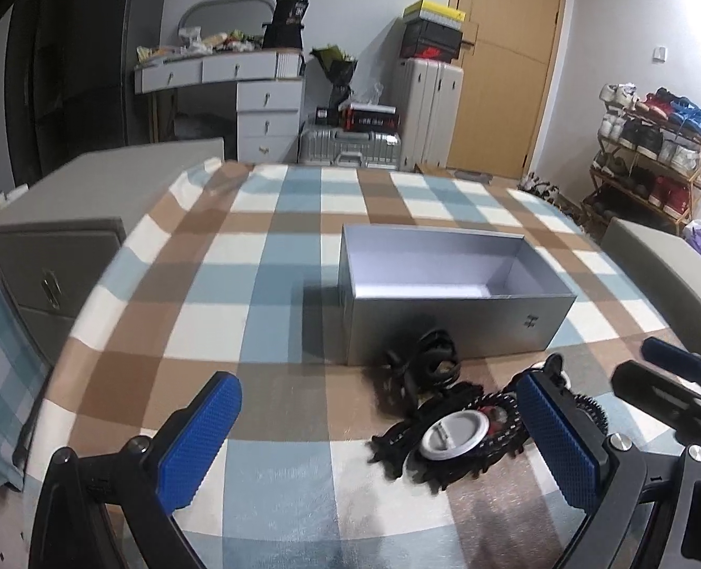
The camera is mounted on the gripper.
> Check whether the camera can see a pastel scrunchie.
No
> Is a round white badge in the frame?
Yes
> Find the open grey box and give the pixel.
(457,319)
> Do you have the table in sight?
Yes
